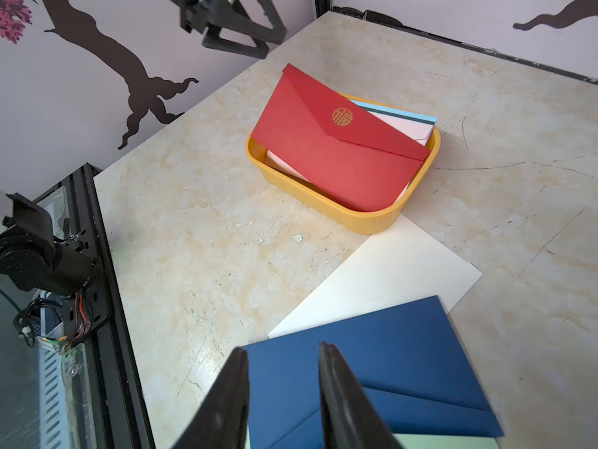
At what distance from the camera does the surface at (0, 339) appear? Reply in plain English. The surface at (0, 339) lies at roughly 37.5 centimetres from the camera.
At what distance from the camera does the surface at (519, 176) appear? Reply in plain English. The surface at (519, 176) lies at roughly 33.1 centimetres from the camera.
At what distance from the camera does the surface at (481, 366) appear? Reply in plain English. The surface at (481, 366) lies at roughly 25.1 centimetres from the camera.
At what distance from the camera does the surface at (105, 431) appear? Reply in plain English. The surface at (105, 431) lies at roughly 28.6 centimetres from the camera.
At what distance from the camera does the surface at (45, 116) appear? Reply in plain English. The surface at (45, 116) lies at roughly 47.6 centimetres from the camera.
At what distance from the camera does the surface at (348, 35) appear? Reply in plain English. The surface at (348, 35) lies at roughly 57.1 centimetres from the camera.
